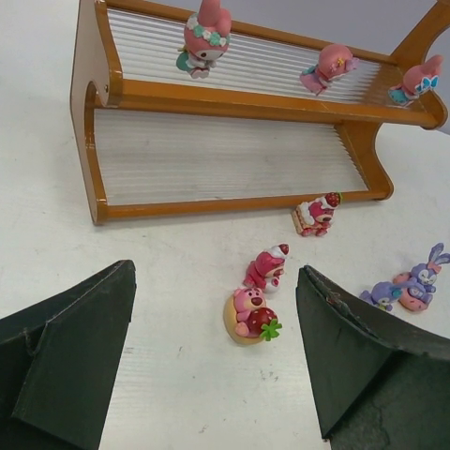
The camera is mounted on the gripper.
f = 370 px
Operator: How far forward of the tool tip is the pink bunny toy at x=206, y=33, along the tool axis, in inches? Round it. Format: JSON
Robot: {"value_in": 10}
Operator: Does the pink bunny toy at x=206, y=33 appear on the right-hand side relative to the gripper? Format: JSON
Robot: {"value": false}
